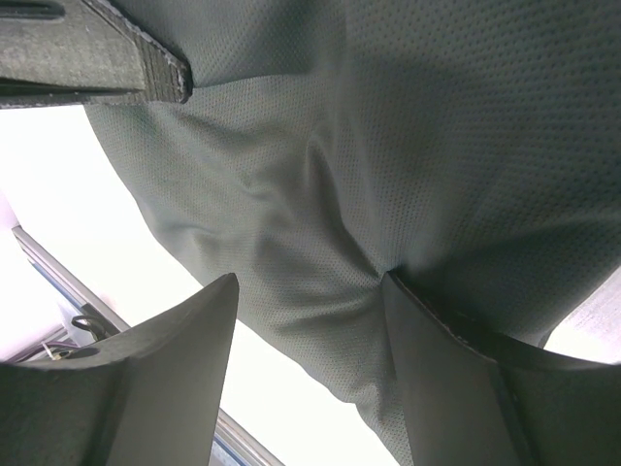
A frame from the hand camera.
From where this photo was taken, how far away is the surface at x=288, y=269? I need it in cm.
18
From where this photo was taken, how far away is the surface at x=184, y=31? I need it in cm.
12
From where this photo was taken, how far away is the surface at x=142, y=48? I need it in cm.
12
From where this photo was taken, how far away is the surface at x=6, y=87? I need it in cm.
11
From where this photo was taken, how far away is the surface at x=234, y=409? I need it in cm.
38
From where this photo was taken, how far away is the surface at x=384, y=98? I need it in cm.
11
